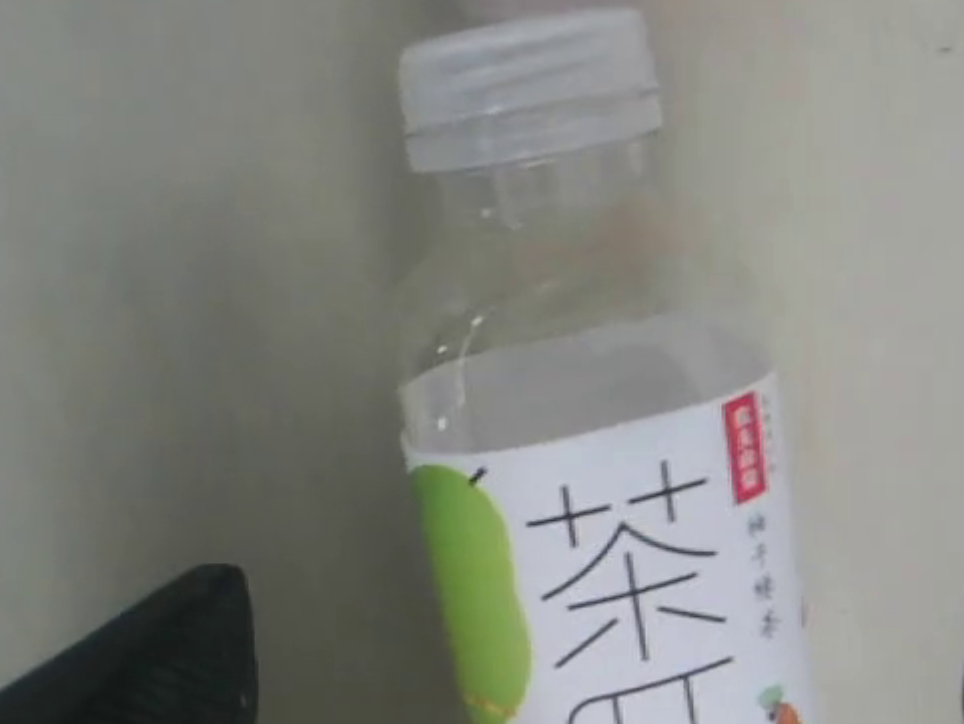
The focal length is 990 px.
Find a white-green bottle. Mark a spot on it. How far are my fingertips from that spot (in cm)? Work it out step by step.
Where the fingertips would meet: pixel (605, 625), depth ≈ 12.0 cm
White-green bottle: pixel (598, 454), depth ≈ 14.2 cm
Forward = object depth - fingertip depth = 14.2 - 12.0 = 2.2 cm
Right of the fingertips ≈ -0.1 cm
Down from the fingertips ≈ -1.9 cm
Straight-line distance = √(forward² + right² + down²) = √(2.2² + (-0.1)² + (-1.9)²) = 2.9 cm
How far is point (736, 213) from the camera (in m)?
0.200
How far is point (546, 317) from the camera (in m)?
0.150
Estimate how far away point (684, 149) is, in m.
0.195
